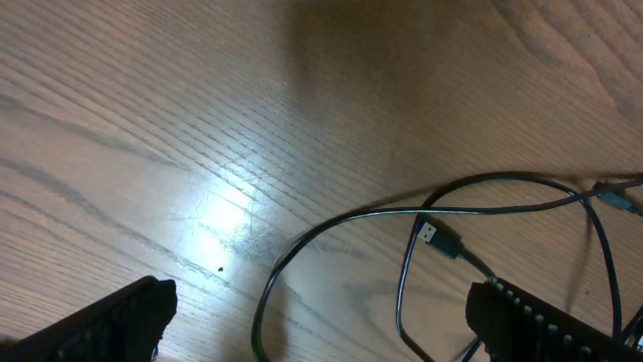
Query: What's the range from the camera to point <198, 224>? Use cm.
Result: I'd estimate 24.2 centimetres.
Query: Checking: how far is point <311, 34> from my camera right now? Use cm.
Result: Close to 20.6 centimetres.
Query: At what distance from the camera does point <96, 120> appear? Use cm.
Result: 21.6 centimetres, roughly.
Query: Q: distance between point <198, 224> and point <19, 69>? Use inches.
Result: About 5.8 inches apart.
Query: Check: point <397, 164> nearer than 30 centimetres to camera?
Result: yes
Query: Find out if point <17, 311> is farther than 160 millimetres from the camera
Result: yes
